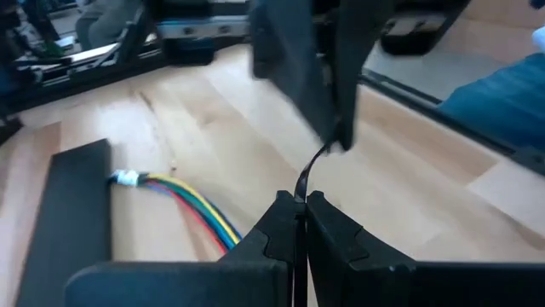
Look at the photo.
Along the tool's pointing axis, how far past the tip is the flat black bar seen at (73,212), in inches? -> 3.2 in.
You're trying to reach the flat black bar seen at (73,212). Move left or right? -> Left.
